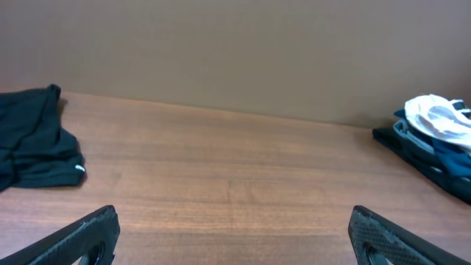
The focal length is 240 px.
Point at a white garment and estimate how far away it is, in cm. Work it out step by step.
Pixel: (432, 115)
Opposite edges: (433, 137), (448, 101)
Size in pixels = √((448 - 433)² + (137 - 101)²) = 39 px
True size ≈ 8.7 cm
Distance = focal length × true size / size in pixels = 240 × 8.7 / 39 = 53.5 cm
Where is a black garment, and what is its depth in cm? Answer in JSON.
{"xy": [41, 157], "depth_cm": 33.0}
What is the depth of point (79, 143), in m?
0.401
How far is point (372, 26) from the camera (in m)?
0.562
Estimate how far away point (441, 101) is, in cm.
53.0
